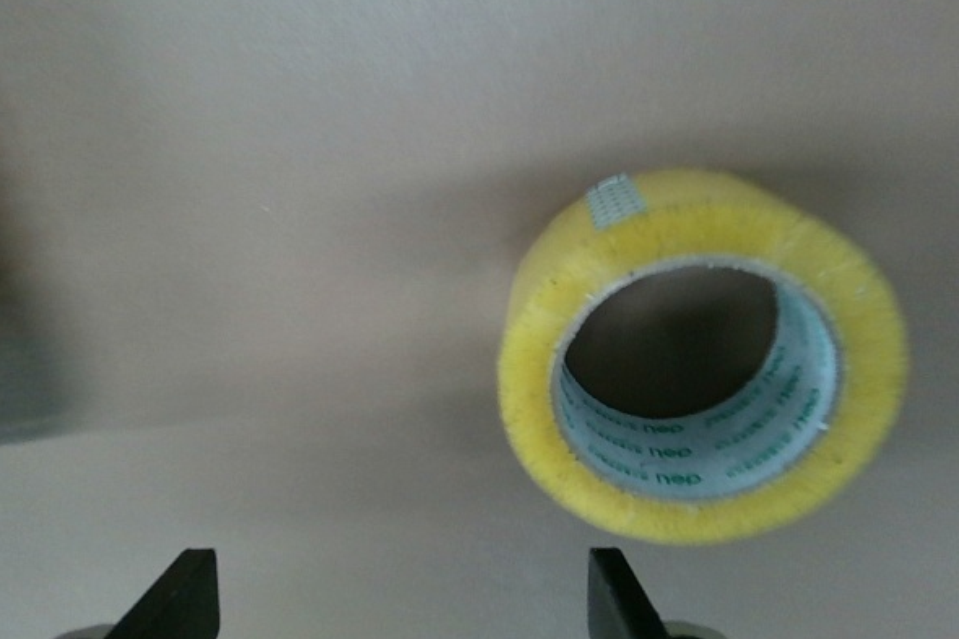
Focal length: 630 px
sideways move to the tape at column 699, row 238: right 7.4 cm
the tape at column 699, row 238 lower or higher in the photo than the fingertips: higher
